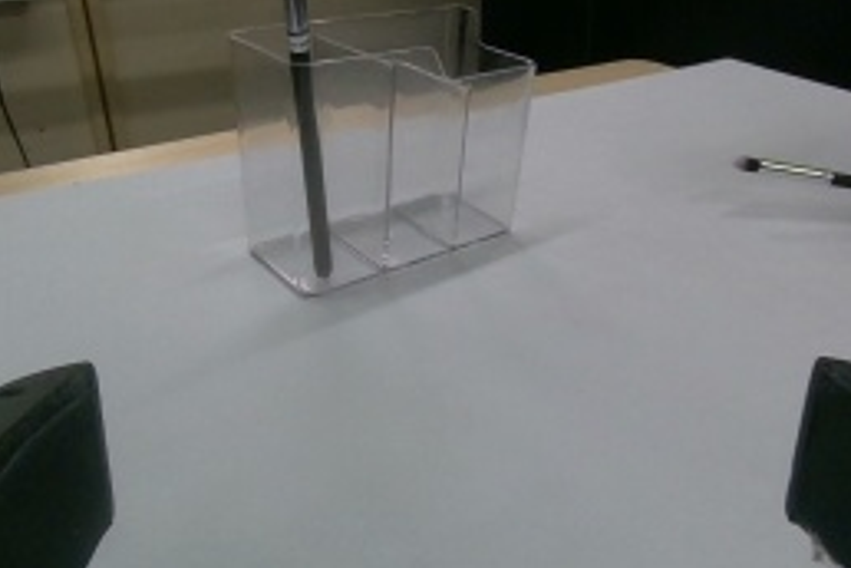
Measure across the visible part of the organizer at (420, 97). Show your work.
Real size ~ 13.1 cm
Edges: (244, 165), (522, 135)
Size in the image = sqrt((522 - 244)**2 + (165 - 135)**2) = 280 px
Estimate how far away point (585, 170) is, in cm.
44.4
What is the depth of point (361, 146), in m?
0.29
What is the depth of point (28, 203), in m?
0.39
